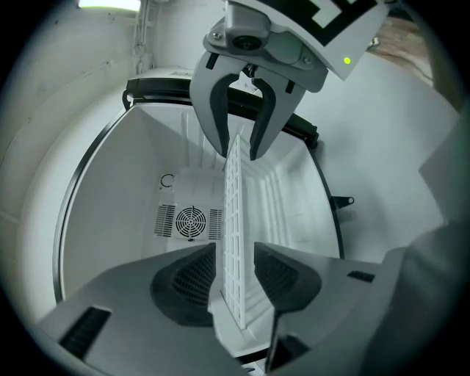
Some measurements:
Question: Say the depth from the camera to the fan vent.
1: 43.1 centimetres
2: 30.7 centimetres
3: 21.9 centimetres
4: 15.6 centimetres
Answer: 2

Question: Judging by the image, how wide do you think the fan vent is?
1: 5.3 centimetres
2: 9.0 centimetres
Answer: 2

